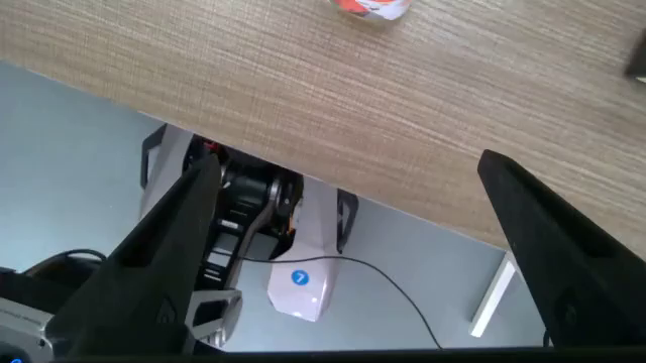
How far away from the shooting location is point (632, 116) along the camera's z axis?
0.723ft

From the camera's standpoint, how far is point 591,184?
0.776 ft

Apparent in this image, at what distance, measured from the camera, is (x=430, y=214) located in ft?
0.854

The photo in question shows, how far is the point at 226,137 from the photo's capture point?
0.265 m

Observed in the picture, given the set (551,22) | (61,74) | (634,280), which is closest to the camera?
(634,280)

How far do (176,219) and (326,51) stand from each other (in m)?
0.185

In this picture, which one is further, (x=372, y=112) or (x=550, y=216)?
(x=372, y=112)

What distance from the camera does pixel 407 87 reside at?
23.5 centimetres

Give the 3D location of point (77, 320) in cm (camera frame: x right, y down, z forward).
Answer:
(-4.6, 2.7, 6.1)

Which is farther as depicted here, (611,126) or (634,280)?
(611,126)

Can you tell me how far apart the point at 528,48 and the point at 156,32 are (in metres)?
0.266

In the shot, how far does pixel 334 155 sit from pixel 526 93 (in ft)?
0.462

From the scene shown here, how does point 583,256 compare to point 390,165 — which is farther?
point 390,165

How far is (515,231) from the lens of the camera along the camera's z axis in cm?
9.9

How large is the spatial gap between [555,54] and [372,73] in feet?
0.394

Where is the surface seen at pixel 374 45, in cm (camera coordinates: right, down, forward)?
(3.7, -9.3, 23.0)

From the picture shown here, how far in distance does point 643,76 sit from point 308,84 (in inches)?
8.49

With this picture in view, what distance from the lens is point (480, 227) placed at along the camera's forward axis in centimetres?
25.8

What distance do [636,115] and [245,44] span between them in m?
0.275

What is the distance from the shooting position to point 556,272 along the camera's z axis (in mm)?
80

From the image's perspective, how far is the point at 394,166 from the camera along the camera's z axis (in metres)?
0.253

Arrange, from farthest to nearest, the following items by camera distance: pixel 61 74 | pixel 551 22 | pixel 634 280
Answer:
1. pixel 61 74
2. pixel 551 22
3. pixel 634 280

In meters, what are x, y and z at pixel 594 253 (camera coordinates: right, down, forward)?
(0.062, 0.017, 0.074)
